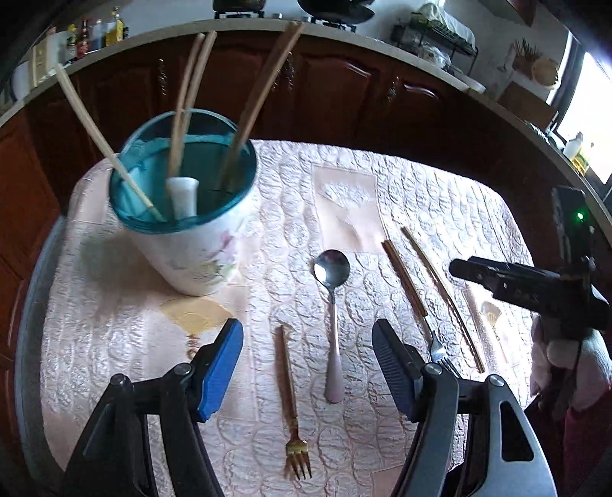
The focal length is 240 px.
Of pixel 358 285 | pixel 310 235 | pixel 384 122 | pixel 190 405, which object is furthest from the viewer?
pixel 384 122

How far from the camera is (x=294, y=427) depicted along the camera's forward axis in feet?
0.54

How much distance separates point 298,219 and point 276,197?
0.145ft

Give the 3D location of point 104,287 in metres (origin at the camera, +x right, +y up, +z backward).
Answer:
(-0.224, -0.028, -0.189)

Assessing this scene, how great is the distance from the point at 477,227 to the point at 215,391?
491 millimetres

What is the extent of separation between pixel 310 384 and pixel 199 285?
134 millimetres

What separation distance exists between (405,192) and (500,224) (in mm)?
269

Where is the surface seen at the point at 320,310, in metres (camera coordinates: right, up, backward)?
(0.015, -0.048, -0.234)

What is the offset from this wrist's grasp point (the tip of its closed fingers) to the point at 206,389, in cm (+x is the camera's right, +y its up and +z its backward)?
(-3.4, -0.9, 6.2)

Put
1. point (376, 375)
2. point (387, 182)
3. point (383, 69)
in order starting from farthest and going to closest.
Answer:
point (383, 69) > point (387, 182) > point (376, 375)

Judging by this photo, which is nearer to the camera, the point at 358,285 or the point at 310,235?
the point at 358,285

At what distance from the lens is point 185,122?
0.16 meters

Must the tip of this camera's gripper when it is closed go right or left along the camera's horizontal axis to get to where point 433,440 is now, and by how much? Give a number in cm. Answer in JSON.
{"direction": "right", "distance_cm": 3.5}

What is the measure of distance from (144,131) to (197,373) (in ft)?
0.65

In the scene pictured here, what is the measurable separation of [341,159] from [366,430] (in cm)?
34.3

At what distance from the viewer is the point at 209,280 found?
19.9cm

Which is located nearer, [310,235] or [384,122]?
[310,235]

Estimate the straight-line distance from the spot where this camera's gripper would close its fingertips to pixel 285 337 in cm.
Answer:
9.1

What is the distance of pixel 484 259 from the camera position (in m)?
0.21

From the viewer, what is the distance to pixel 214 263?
0.18 meters

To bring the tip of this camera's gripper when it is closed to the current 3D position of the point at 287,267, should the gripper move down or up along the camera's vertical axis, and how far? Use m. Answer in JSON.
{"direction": "up", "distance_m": 0.030}

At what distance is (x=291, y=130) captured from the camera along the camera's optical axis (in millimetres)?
813

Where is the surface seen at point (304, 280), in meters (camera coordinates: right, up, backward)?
(-0.001, -0.019, -0.251)

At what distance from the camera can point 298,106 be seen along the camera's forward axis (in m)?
0.73

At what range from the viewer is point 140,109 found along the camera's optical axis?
0.56 metres

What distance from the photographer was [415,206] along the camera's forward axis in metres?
0.35

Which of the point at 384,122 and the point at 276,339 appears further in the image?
the point at 384,122
